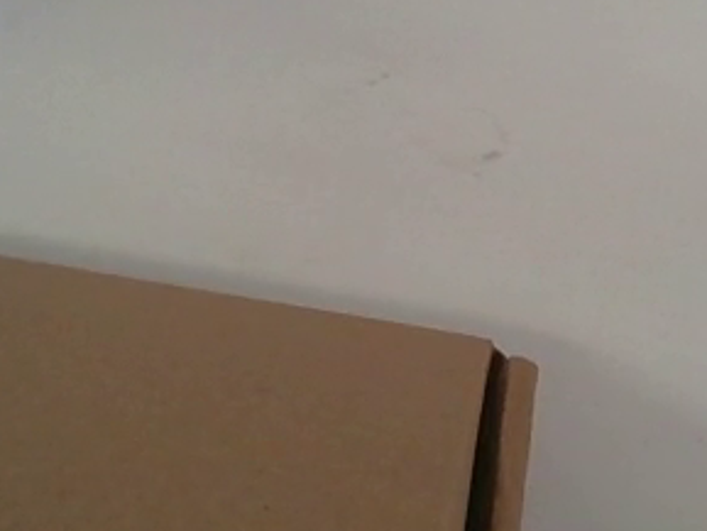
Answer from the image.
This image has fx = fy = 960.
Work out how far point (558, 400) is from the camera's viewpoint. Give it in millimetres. Depth: 192 mm.
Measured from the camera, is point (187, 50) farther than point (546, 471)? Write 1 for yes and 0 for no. 1
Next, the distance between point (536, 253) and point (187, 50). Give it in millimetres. 109 mm
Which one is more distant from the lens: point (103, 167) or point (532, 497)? Point (103, 167) is further away.
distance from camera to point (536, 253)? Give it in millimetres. Depth: 213 mm.
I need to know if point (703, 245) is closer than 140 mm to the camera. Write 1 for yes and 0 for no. 0
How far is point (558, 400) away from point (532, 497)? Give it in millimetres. ~22 mm
